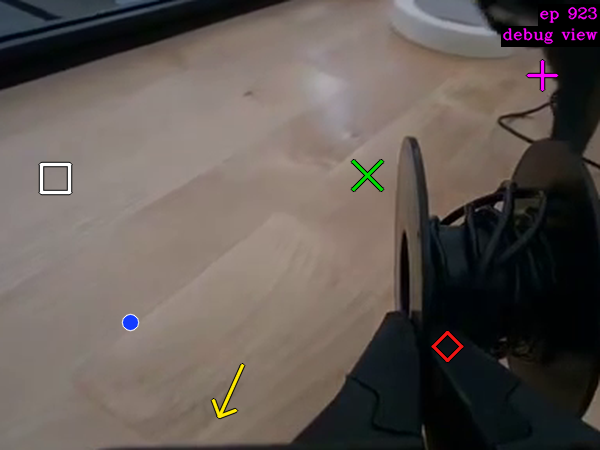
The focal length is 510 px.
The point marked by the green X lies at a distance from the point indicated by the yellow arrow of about 142 mm.
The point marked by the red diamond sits 84 mm from the camera.
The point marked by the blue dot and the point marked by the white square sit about 93 mm from each other.
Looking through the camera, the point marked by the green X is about 251 mm away.
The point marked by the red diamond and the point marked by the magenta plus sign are 360 mm apart.
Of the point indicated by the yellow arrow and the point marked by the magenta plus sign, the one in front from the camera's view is the point indicated by the yellow arrow.
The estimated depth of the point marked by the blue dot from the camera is 175 mm.
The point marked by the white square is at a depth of 235 mm.
